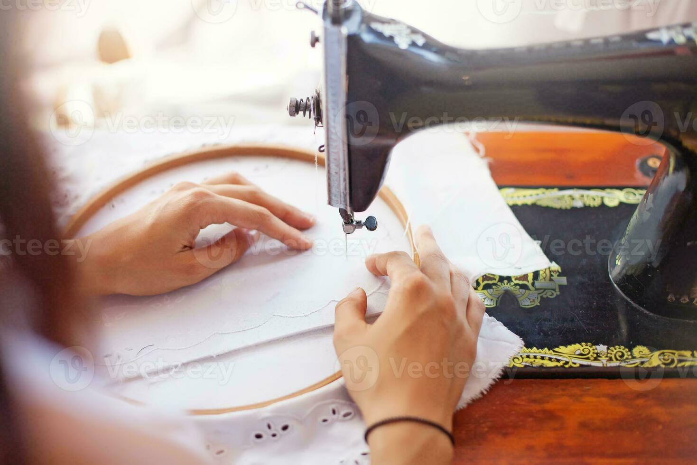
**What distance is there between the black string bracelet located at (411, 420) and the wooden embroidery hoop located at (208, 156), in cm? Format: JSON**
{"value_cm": 29}

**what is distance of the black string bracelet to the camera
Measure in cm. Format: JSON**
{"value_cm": 46}

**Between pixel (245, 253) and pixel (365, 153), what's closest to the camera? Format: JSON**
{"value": "pixel (365, 153)"}

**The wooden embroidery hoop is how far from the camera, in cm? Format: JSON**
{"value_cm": 64}

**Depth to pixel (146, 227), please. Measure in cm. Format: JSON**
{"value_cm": 55}

